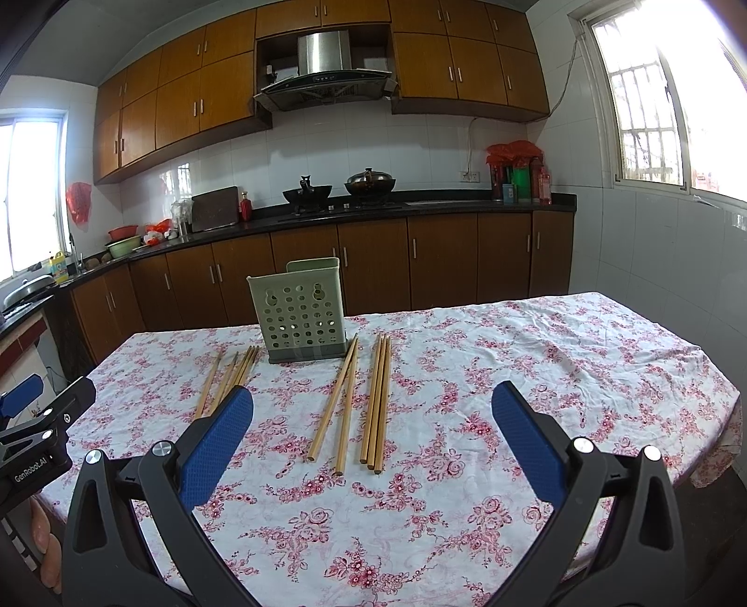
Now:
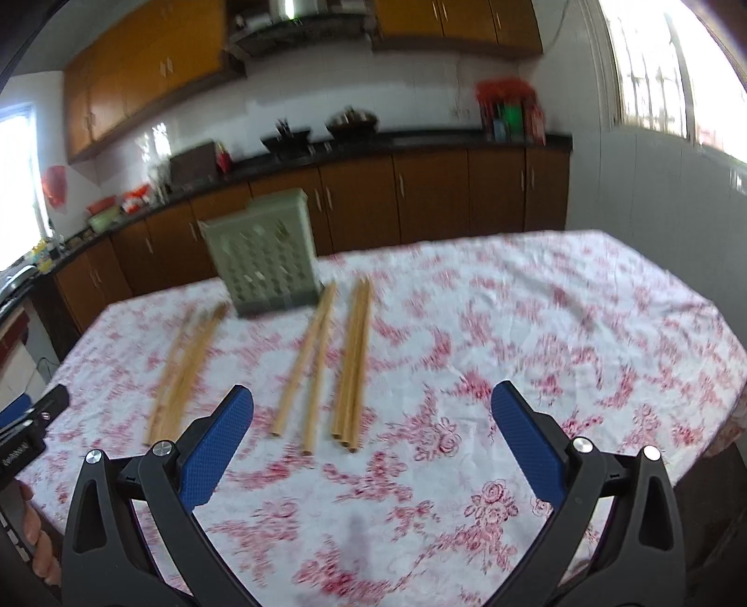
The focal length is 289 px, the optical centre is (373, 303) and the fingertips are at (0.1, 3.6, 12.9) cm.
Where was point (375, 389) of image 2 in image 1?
[395, 426]
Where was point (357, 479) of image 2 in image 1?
[380, 494]
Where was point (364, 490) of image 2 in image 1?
[387, 502]
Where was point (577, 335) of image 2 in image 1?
[565, 385]
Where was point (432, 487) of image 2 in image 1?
[441, 500]
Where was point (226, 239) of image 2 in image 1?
[268, 292]
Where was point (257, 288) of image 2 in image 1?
[291, 338]
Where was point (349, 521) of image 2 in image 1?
[373, 526]
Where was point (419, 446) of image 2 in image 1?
[431, 470]
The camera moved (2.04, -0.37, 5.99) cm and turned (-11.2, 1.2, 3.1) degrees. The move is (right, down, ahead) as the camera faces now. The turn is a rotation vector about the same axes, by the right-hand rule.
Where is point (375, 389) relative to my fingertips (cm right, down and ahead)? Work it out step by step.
Match in image 1: (395, 426)
Lens distortion: too large to triangulate
Estimated depth ≈ 24.3 cm
Right of the camera ≈ 0.2 cm
Down from the camera ≈ 7.4 cm
Offset = (right, down, depth) − fingertips = (0.2, 7.4, 24.3) − (0.1, 3.6, 12.9) = (0.1, 3.8, 11.4) cm
Would the fingertips close on that exact spot? no
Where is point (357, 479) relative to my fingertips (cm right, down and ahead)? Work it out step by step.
Match in image 1: (380, 494)
Lens distortion: too large to triangulate
Estimated depth ≈ 17.3 cm
Right of the camera ≈ -1.1 cm
Down from the camera ≈ 12.2 cm
Offset = (right, down, depth) − fingertips = (-1.1, 12.2, 17.3) − (0.1, 3.6, 12.9) = (-1.2, 8.6, 4.4) cm
Would the fingertips close on that exact spot? no
